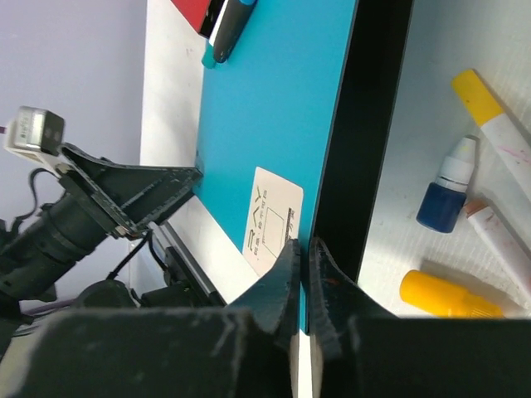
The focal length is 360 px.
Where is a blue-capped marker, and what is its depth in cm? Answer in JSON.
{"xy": [444, 199], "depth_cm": 18.8}
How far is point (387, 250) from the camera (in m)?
0.24
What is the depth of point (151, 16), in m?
0.51
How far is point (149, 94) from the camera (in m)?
0.55
